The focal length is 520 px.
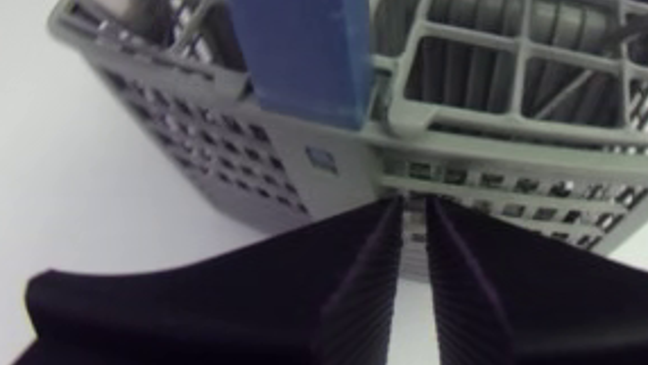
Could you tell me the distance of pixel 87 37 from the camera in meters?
0.13

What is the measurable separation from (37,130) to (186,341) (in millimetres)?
253

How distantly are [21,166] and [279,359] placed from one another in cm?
25.3

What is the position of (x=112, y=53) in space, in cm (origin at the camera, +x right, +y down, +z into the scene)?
(-5.7, -3.1, 12.5)

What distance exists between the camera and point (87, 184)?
23.1 cm

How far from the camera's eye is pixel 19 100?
261mm

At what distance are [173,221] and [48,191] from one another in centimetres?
7.5

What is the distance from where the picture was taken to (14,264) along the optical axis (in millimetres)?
218

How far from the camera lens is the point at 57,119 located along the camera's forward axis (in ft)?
0.82

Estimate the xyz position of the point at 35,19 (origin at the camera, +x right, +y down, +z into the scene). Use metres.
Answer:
(-0.195, -0.093, 0.290)

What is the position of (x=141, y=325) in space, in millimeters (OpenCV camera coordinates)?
(-17, 14, 46)

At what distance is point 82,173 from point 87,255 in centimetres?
4.2

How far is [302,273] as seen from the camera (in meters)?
0.06

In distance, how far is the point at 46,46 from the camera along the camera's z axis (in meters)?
0.28

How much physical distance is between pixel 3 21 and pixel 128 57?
0.837ft

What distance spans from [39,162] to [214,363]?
24.0cm

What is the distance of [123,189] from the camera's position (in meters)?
0.23

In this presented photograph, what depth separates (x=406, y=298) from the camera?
7.38 inches
